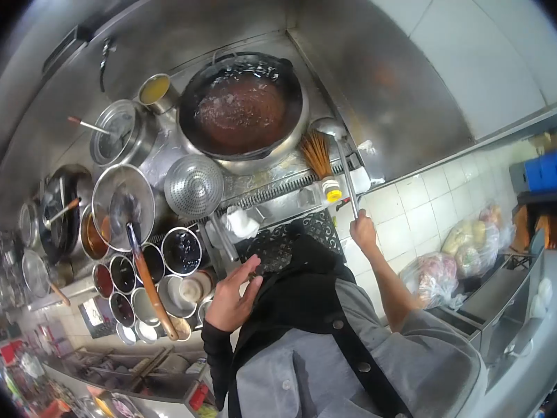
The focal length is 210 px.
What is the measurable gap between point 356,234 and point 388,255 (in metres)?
1.14

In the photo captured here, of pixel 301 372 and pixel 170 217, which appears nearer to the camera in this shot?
pixel 301 372

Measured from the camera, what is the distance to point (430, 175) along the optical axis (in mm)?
1524

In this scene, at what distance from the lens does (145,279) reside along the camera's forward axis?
22.94 inches

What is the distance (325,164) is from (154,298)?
74.7cm

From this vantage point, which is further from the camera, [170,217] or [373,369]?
[170,217]

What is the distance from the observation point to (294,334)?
0.879ft

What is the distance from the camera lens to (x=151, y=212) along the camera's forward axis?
596 mm

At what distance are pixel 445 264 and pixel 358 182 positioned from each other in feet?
4.01

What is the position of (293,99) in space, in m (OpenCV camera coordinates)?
(0.056, -0.418, 0.739)

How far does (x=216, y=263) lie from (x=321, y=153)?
55.2cm

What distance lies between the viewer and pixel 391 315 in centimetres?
42.0

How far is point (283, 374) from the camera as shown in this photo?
196 millimetres

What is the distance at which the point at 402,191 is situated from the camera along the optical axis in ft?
5.02

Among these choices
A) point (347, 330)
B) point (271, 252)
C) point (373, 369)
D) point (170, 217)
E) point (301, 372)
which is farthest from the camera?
point (271, 252)

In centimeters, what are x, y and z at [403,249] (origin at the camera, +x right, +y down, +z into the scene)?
(103.4, 33.0, 152.8)

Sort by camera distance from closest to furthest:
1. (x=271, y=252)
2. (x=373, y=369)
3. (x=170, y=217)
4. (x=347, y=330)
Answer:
(x=373, y=369) → (x=347, y=330) → (x=170, y=217) → (x=271, y=252)

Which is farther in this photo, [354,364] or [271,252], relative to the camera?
[271,252]

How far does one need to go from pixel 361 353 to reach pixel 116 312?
3.301 feet

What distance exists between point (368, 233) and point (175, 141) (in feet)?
2.84

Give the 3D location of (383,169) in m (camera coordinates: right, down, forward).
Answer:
(0.406, -0.157, 0.751)

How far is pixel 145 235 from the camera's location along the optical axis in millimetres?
599

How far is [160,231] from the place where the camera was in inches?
26.45
